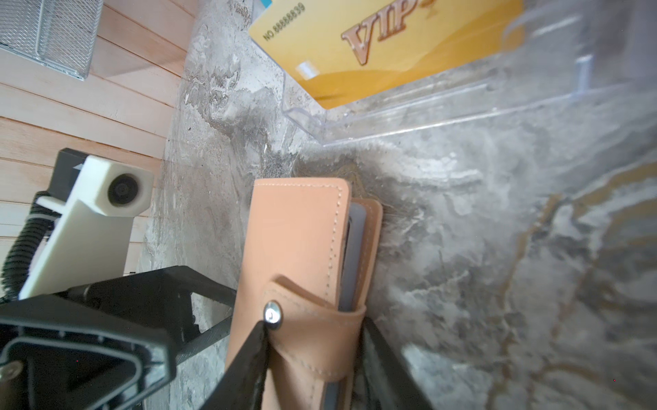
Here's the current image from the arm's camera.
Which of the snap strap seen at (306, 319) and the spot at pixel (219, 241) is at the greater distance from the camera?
The spot at pixel (219, 241)

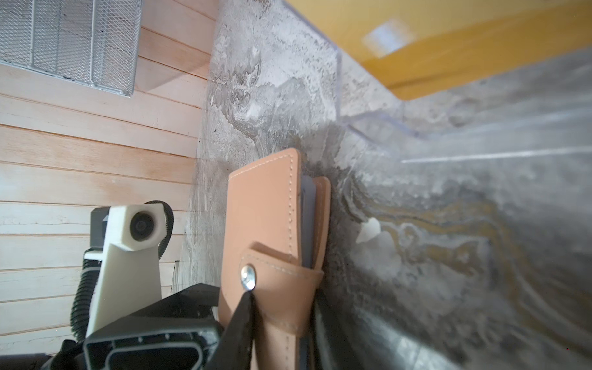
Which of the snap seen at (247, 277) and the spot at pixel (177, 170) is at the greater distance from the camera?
The spot at pixel (177, 170)

